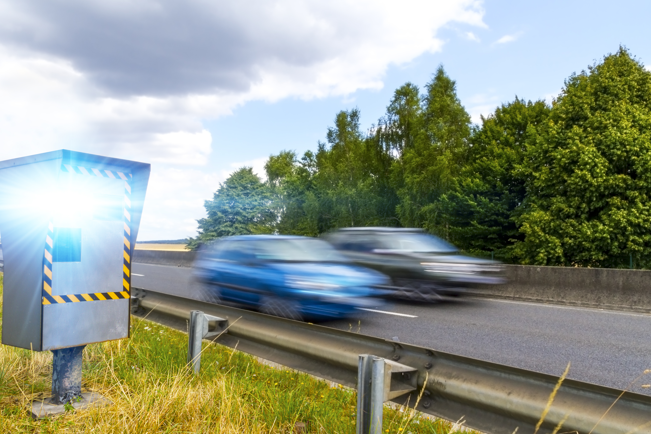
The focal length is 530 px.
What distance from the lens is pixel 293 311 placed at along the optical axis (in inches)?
318

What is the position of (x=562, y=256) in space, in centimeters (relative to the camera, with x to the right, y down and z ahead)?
(1310, 219, 2985)

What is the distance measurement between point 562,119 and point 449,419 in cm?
3567

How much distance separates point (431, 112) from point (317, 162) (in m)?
22.2

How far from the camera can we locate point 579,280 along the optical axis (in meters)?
13.4

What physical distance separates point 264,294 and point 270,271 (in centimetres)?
38

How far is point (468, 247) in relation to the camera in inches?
1575

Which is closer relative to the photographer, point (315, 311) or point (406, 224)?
point (315, 311)

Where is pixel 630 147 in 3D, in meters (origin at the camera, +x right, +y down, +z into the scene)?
(16.10, -3.66, 28.70)

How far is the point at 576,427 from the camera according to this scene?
2315 millimetres

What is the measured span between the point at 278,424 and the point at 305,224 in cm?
5778

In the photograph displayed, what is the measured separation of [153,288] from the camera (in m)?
15.5

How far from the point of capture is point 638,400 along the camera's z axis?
2.18 metres

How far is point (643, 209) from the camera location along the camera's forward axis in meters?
27.8

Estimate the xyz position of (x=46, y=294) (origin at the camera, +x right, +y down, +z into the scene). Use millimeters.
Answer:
(-1907, 533, 3555)

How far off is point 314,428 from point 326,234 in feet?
34.1

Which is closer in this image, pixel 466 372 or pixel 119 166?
pixel 466 372

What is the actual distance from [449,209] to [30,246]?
3803cm

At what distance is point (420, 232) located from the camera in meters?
12.5

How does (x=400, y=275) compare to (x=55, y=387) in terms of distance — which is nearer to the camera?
(x=55, y=387)

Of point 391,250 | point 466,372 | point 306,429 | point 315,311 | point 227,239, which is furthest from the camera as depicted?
point 391,250

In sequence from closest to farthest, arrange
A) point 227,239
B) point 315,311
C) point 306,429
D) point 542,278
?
point 306,429 → point 315,311 → point 227,239 → point 542,278

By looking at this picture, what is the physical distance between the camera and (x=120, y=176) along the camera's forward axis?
407 centimetres
